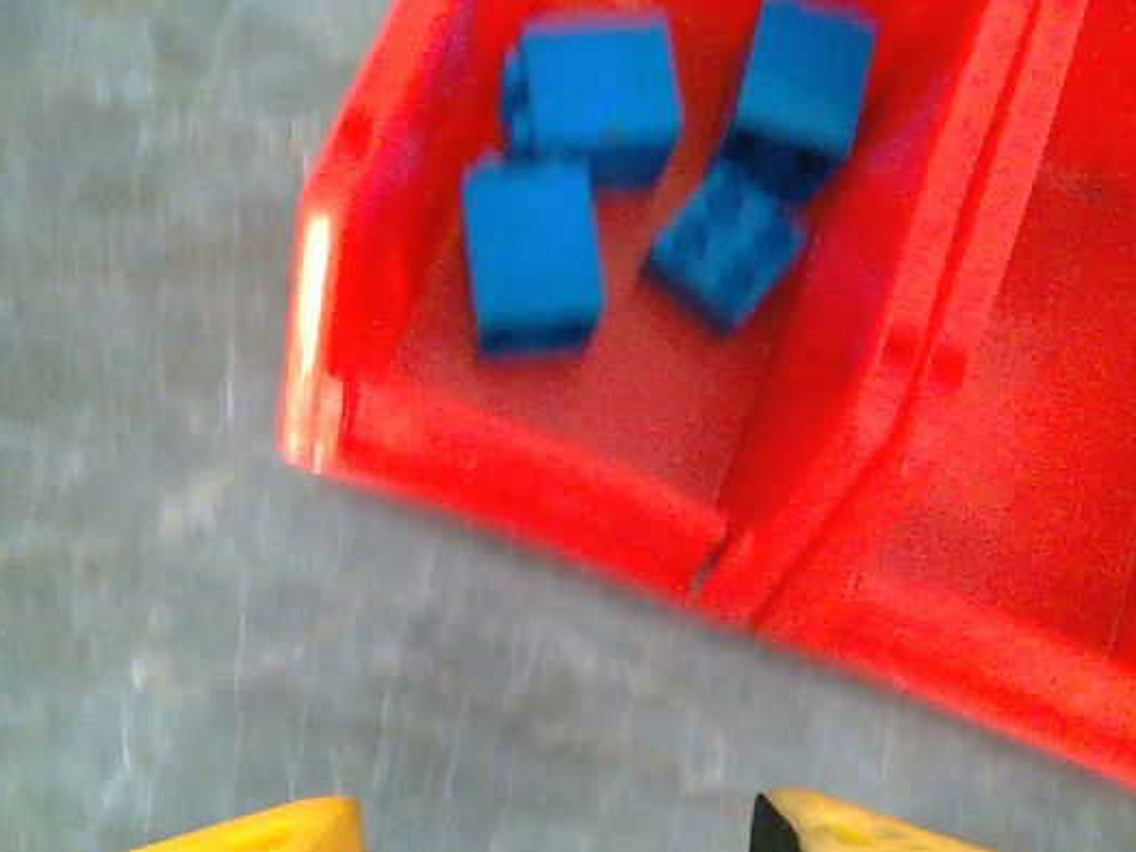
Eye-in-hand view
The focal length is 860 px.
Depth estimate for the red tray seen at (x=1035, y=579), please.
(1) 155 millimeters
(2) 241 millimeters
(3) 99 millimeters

(2) 241 millimeters

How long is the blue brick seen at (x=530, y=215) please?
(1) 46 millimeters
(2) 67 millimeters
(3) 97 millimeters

(1) 46 millimeters

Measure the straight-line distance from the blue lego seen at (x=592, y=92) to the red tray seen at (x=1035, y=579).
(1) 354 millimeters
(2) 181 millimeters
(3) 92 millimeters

(2) 181 millimeters

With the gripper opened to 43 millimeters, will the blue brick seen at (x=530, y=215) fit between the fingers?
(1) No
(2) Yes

(2) Yes

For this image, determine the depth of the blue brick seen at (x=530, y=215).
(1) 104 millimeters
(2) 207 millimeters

(2) 207 millimeters

